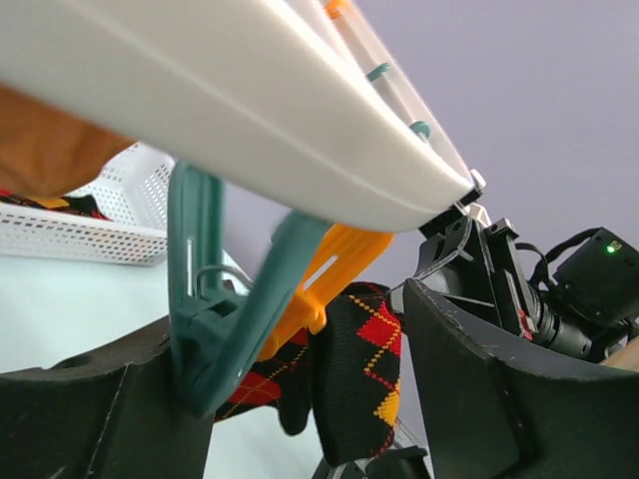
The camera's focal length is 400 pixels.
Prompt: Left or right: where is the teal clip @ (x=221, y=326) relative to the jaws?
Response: Left

